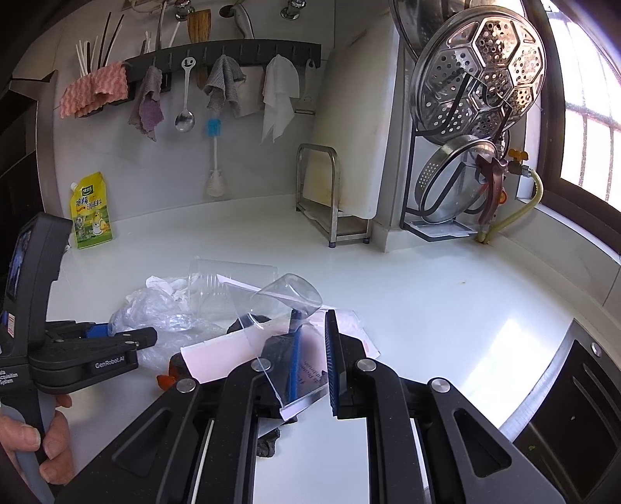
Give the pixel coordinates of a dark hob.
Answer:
(575, 427)

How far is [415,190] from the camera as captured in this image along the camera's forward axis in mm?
350

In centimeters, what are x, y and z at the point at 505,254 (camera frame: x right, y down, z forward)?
(45.6, -2.5, 42.5)

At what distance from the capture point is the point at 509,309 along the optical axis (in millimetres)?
268

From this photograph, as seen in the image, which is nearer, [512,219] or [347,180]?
[347,180]

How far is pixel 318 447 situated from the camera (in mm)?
138

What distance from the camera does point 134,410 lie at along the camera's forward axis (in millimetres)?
136

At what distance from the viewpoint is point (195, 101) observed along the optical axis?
381 millimetres

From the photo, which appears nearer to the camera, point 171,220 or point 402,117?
point 402,117

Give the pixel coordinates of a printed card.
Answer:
(272,333)

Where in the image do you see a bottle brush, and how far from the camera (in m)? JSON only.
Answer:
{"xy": [214, 155], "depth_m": 0.464}

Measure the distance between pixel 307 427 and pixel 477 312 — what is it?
0.872 feet

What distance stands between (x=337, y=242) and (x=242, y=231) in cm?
19.4

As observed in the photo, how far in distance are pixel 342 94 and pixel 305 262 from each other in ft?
1.02

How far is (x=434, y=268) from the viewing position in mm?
365

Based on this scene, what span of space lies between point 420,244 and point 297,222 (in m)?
0.26

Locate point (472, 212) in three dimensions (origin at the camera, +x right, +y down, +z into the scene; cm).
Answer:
(32.1, -10.5, 39.1)

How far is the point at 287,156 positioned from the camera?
52.2 cm

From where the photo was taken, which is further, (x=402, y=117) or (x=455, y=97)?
(x=402, y=117)

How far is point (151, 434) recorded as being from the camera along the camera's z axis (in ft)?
0.14
